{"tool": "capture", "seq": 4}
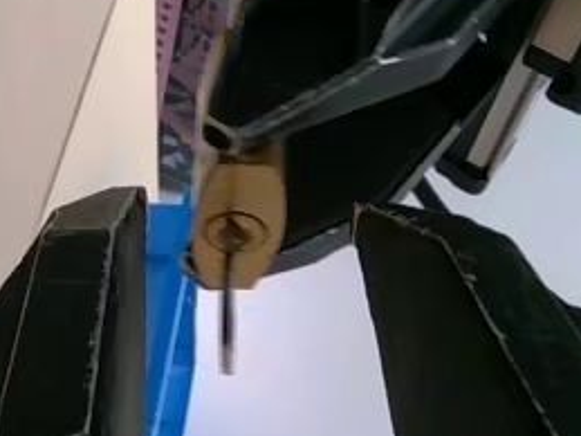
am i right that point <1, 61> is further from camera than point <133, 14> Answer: nope
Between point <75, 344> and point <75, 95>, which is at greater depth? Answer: point <75, 95>
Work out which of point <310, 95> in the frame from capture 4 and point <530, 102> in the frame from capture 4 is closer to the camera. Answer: point <310, 95> in the frame from capture 4
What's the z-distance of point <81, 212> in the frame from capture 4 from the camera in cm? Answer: 10.3 centimetres
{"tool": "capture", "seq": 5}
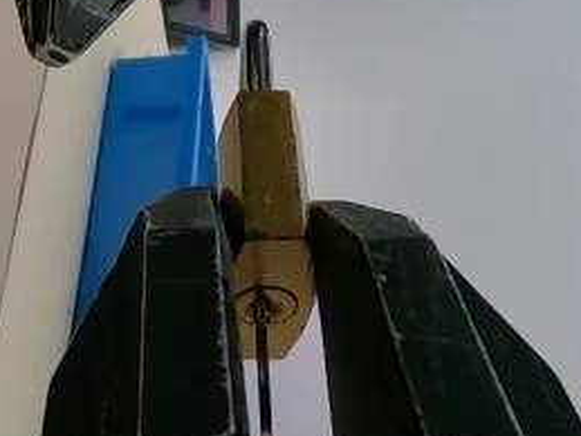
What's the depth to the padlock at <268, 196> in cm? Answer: 10.5 centimetres
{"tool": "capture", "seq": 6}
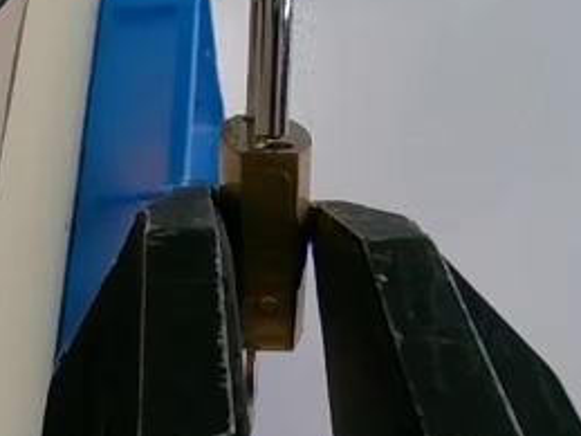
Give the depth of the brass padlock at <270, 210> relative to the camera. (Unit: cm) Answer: 10.0 centimetres
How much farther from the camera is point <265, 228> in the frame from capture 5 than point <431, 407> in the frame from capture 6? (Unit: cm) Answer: 3.8 centimetres
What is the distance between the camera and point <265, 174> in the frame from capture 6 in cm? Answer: 9.9 centimetres
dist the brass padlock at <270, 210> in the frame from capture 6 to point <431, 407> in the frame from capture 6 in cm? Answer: 4.0 centimetres
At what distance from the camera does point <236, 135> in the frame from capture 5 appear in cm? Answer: 11.3 centimetres
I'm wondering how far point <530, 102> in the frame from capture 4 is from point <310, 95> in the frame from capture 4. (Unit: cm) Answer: 7.5 centimetres
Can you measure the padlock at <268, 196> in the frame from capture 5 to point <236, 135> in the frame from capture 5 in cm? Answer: 1.2 centimetres
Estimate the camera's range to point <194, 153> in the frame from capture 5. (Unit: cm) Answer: 50.6 centimetres
